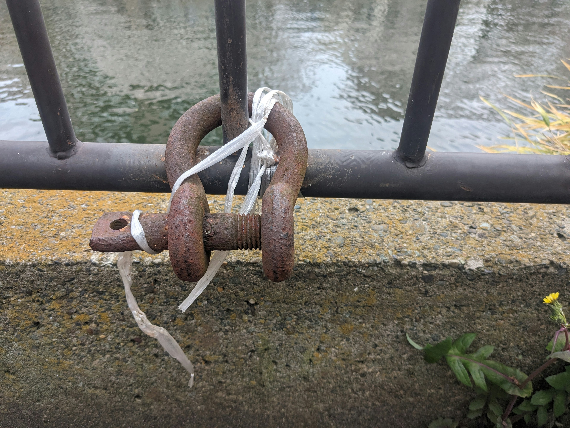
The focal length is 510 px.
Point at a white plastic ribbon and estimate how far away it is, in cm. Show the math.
Location: (249, 206)
Endpoints: (144, 331), (278, 92)
Size in pixels = sqrt((278 - 144)**2 + (331 - 92)**2) = 274 px
Actual size ~ 23.7 cm
Distance from the camera = focal length * actual size / size in pixels = 510 * 23.7 / 274 = 44.1 cm
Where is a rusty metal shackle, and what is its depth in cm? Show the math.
Location: (196, 198)
Endpoints: (198, 279), (249, 92)
Size in pixels = sqrt((249 - 198)**2 + (279 - 92)**2) = 194 px
Actual size ~ 13.9 cm
Distance from the camera = focal length * actual size / size in pixels = 510 * 13.9 / 194 = 36.5 cm
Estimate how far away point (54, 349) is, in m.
0.582
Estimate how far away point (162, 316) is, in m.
0.572
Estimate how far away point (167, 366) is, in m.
0.599
